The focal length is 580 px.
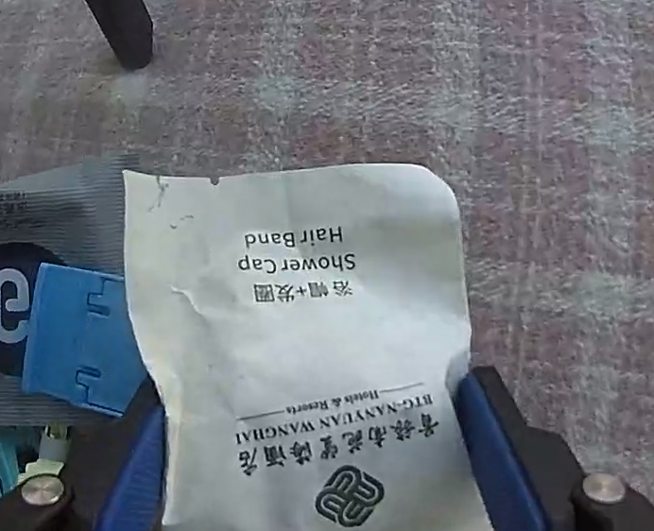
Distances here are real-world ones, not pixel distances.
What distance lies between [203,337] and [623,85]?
0.11 metres

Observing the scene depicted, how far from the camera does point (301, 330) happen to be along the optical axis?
0.366 feet

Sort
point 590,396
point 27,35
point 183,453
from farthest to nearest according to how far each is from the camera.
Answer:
point 27,35
point 590,396
point 183,453

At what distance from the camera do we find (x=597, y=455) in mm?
119

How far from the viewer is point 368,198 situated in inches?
4.85

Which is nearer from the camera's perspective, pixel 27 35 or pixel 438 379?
pixel 438 379

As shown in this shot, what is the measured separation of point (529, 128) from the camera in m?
0.13

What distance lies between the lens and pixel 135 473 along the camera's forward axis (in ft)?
0.28

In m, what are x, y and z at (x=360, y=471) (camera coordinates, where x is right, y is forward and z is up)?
(0.006, 0.105, -0.039)

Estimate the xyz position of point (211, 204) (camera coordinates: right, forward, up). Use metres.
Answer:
(-0.023, 0.114, 0.012)

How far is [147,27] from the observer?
0.520 feet

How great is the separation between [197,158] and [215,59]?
0.03m

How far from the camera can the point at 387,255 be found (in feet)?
0.41

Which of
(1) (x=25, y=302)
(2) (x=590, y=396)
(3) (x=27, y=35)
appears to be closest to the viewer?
(2) (x=590, y=396)

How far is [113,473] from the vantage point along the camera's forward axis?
3.24 inches

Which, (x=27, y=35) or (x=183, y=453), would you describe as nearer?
(x=183, y=453)

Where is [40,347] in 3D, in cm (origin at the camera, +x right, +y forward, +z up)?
(-7.5, 13.9, -2.3)

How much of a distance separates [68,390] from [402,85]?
11.6 cm

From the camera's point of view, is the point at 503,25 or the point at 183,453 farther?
the point at 503,25

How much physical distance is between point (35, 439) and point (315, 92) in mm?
126

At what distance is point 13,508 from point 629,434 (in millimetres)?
124

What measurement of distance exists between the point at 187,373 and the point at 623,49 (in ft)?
0.41

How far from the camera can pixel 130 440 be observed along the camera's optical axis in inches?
3.57
